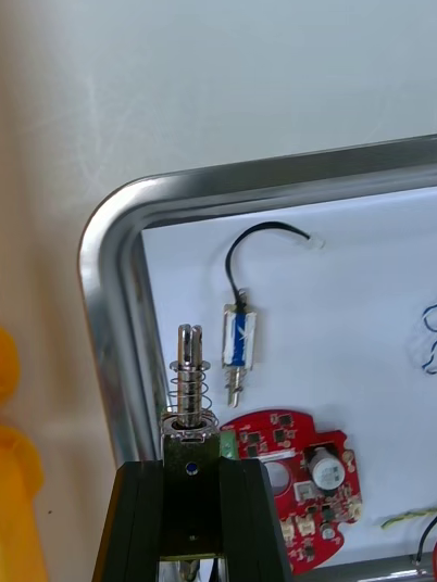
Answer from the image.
Let me know the depth of the coil spring @ column 190, row 376.
Answer:
approximately 0.10 m
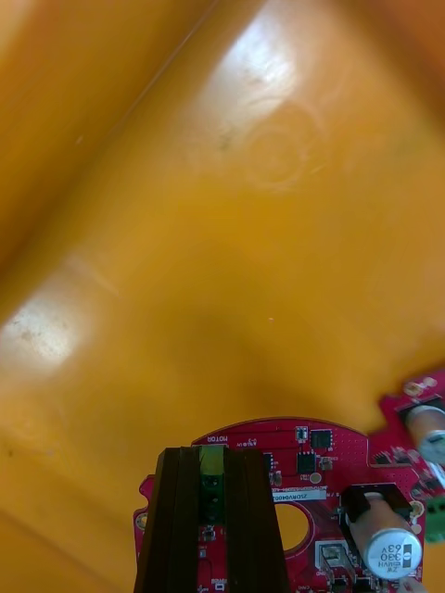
Let me know the depth of the round red circuit board @ column 311, row 460.
Answer:
approximately 0.13 m
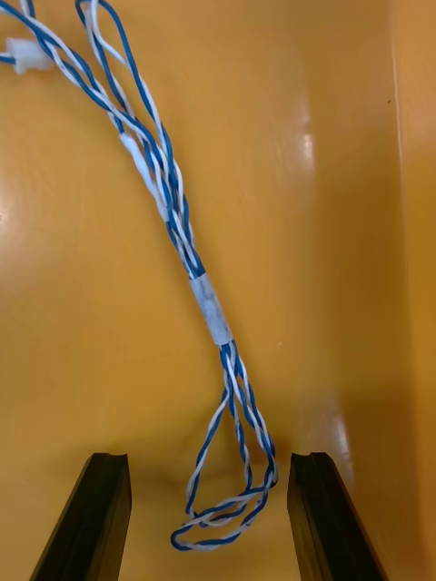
Let me know the depth of pixel column 16, row 138.
Answer:
approximately 0.09 m
